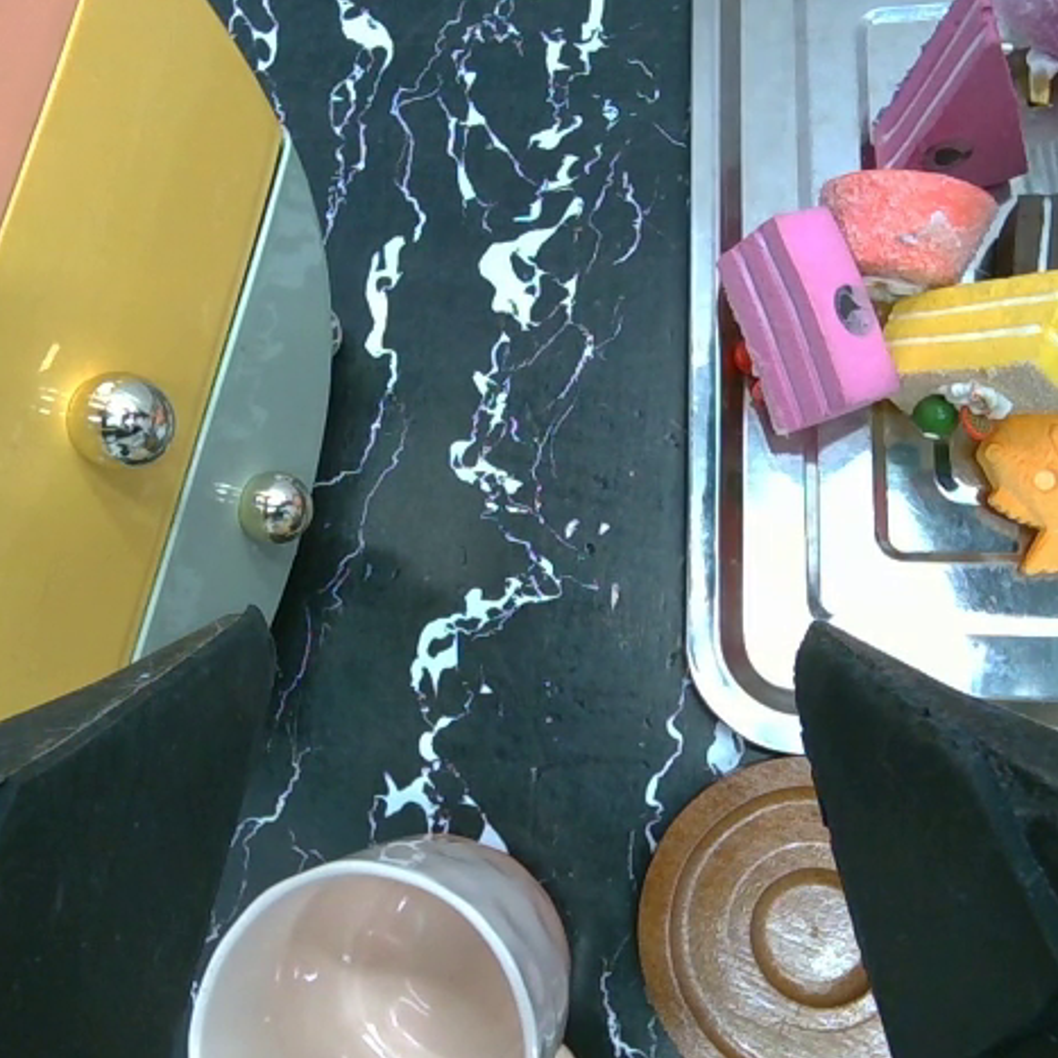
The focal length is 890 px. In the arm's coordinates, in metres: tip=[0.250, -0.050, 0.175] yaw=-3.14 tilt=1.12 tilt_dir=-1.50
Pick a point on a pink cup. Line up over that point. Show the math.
Pink cup: pixel (415, 952)
Where the gripper would land: (604, 700)
Gap right in the image: about -0.062 m
Gap up in the image: about -0.082 m
Image right, in the arm's axes = (cos(yaw), sin(yaw)) = (cos(-3.14), sin(-3.14)) = (-1.000, -0.002)
Image up, in the arm's axes = (-sin(yaw), cos(yaw)) = (0.002, -1.000)
Move = gap right * image right + gap up * image up = -0.062 * (-1.000, -0.002) + (-0.082) * (0.002, -1.000) = (0.062, 0.082) m
New position = tip + move = (0.250, -0.050) + (0.062, 0.082) = (0.312, 0.032) m
Distance to move = sqrt(0.062^2 + 0.082^2) = 0.103 m
Already lined up (within 0.02 m)? 0.103 >= 0.02, so no
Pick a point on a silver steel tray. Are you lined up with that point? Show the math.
Silver steel tray: pixel (843, 524)
Where the gripper would land: (604, 700)
Gap right in the image: about 0.083 m
Gap up in the image: about 0.059 m
Image right, in the arm's axes = (cos(yaw), sin(yaw)) = (cos(-3.14), sin(-3.14)) = (-1.000, -0.002)
Image up, in the arm's axes = (-sin(yaw), cos(yaw)) = (0.002, -1.000)
Move = gap right * image right + gap up * image up = 0.083 * (-1.000, -0.002) + 0.059 * (0.002, -1.000) = (-0.083, -0.059) m
New position = tip + move = (0.250, -0.050) + (-0.083, -0.059) = (0.167, -0.109) m
Distance to move = sqrt((-0.083)^2 + (-0.059)^2) = 0.102 m
Lined up (within 0.02 m)? 0.102 >= 0.02, so no
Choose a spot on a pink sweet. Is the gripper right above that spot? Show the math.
Pink sweet: pixel (794, 286)
Where the gripper would land: (604, 700)
Gap right in the image: about 0.065 m
Gap up in the image: about 0.125 m
Image right, in the arm's axes = (cos(yaw), sin(yaw)) = (cos(-3.14), sin(-3.14)) = (-1.000, -0.002)
Image up, in the arm's axes = (-sin(yaw), cos(yaw)) = (0.002, -1.000)
Move = gap right * image right + gap up * image up = 0.065 * (-1.000, -0.002) + 0.125 * (0.002, -1.000) = (-0.065, -0.125) m
New position = tip + move = (0.250, -0.050) + (-0.065, -0.125) = (0.185, -0.175) m
Distance to move = sqrt((-0.065)^2 + (-0.125)^2) = 0.141 m
Lined up (within 0.02 m)? 0.141 >= 0.02, so no
